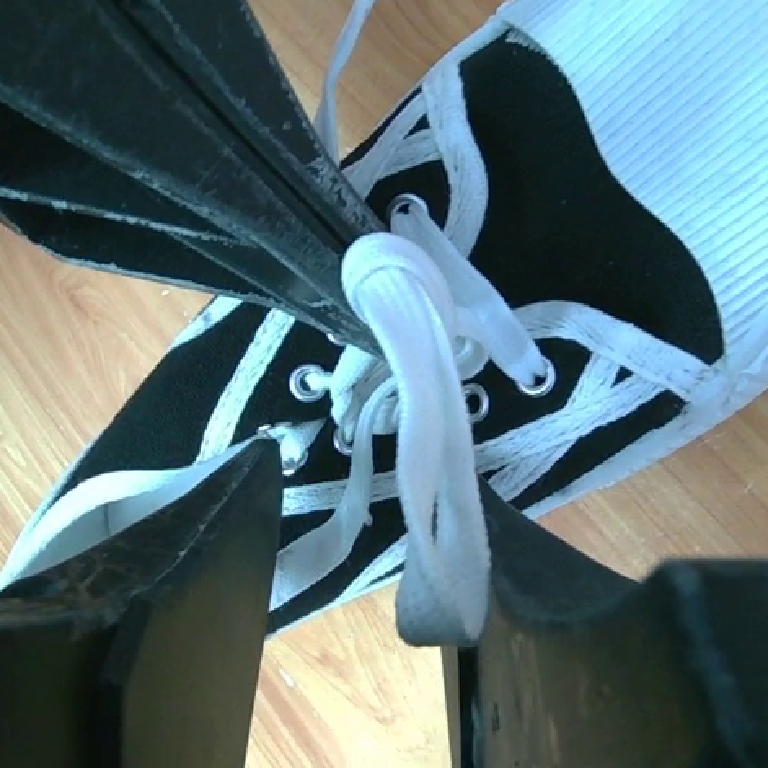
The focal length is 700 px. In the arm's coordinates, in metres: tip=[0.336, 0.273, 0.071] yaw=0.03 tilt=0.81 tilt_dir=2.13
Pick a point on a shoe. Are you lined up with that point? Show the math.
Shoe: at (635, 176)
Going straight down, the gripper lands at: (355, 456)
Offset right in the image ≈ 0.052 m
Offset up in the image ≈ 0.056 m
Image right, in the arm's axes = (cos(yaw), sin(yaw)) = (cos(0.03), sin(0.03)) = (1.000, 0.030)
Image up, in the arm's axes = (-sin(yaw), cos(yaw)) = (-0.030, 1.000)
Move = offset right × image right + offset up × image up = 0.052 × (1.000, 0.030) + 0.056 × (-0.030, 1.000) = (0.050, 0.058) m
New position = tip + move = (0.336, 0.273) + (0.050, 0.058) = (0.386, 0.331) m
Length of the move = √(0.050² + 0.058²) = 0.077 m
Lined up (within 0.02 m)? 0.077 ≥ 0.02, so no
